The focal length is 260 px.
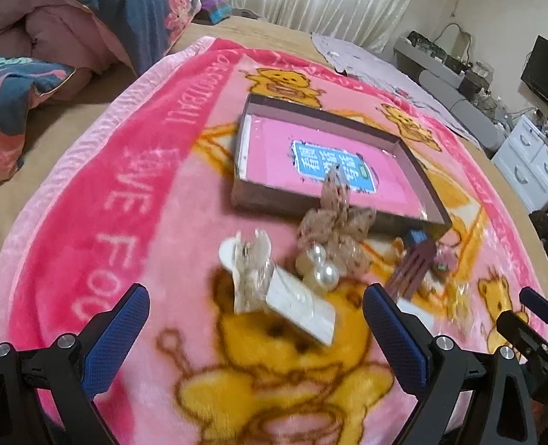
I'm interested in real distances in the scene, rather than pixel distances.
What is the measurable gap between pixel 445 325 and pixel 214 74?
602mm

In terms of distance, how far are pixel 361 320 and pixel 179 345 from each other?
15.8cm

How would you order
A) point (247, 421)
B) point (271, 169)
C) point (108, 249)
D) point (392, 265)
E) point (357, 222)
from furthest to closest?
point (271, 169) → point (392, 265) → point (357, 222) → point (108, 249) → point (247, 421)

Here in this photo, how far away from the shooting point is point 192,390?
150 mm

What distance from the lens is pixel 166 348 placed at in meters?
0.162

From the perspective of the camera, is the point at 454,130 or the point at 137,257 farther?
the point at 454,130

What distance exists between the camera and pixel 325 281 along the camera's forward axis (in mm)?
209

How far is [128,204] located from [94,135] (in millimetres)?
139

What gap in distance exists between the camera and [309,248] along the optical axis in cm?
22.4

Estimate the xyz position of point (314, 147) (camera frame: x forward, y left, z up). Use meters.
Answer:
(0.394, -0.065, 0.116)

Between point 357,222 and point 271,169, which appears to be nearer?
point 357,222

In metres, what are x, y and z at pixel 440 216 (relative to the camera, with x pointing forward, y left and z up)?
(0.335, -0.251, 0.007)

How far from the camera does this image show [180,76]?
443mm

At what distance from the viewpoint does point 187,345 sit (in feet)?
0.550

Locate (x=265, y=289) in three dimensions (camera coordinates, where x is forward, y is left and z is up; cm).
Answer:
(18.1, 0.6, -4.8)

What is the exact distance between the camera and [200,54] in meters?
0.518

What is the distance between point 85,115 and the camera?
13.01 inches

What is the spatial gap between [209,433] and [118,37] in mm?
538

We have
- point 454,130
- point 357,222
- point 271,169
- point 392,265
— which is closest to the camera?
point 357,222

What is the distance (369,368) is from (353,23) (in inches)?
120.31

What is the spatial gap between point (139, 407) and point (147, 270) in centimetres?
11.4

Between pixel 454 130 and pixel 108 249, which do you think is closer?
pixel 108 249

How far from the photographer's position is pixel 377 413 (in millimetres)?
172
